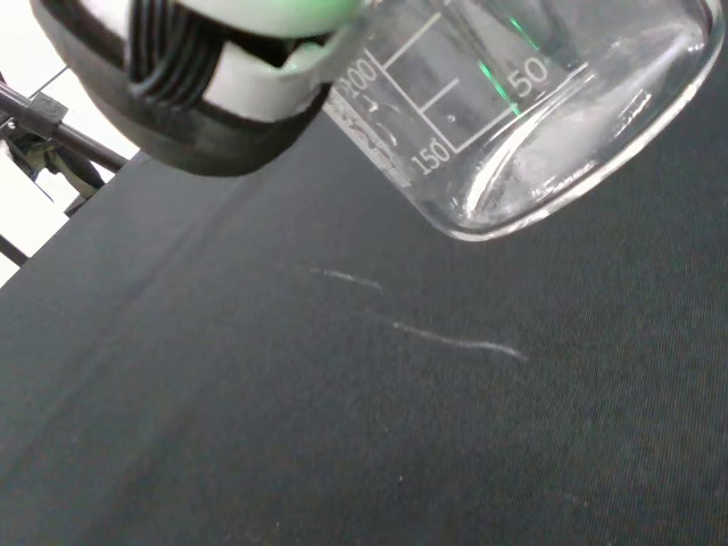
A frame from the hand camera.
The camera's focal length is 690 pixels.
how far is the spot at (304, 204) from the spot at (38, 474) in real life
Around 0.18 meters.
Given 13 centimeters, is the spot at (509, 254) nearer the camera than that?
Nope.
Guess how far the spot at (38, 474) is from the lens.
About 0.31 meters.
